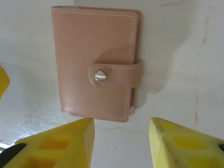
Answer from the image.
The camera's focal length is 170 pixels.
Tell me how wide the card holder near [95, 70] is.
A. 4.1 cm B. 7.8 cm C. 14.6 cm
B.
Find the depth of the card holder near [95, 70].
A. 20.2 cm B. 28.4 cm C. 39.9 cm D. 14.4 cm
D.
